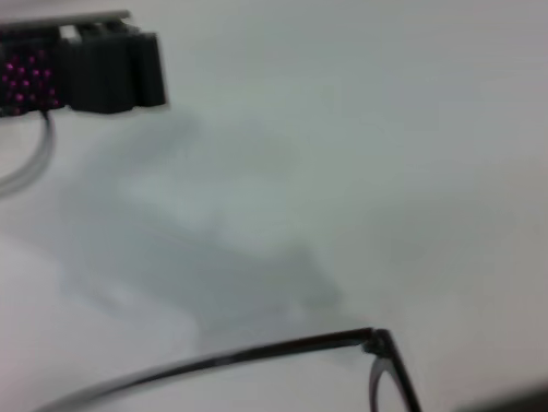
Query: Relative to the camera, is the spot at pixel column 219, row 270 nearer than the spot at pixel column 521, row 27?
Result: Yes
Query: How far from the camera would you say the spot at pixel column 477, row 114 is?
Result: Roughly 47.2 cm
Query: Range to the spot at pixel column 248, row 144?
Result: Roughly 47.6 cm
